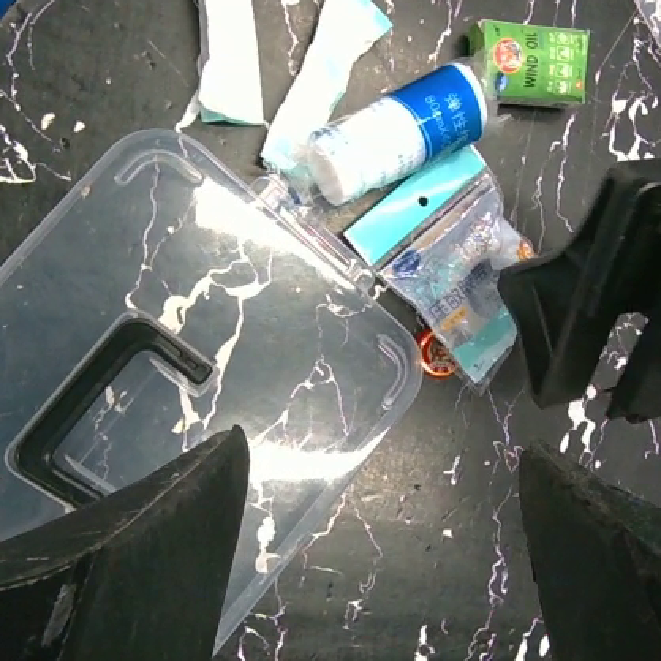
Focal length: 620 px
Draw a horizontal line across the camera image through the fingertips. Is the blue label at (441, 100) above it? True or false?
true

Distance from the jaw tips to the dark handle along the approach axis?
around 8.9 cm

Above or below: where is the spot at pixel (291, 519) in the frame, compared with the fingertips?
below

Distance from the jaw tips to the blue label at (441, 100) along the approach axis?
around 17.9 cm

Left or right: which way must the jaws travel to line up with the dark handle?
left

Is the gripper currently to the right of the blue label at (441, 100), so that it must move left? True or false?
false

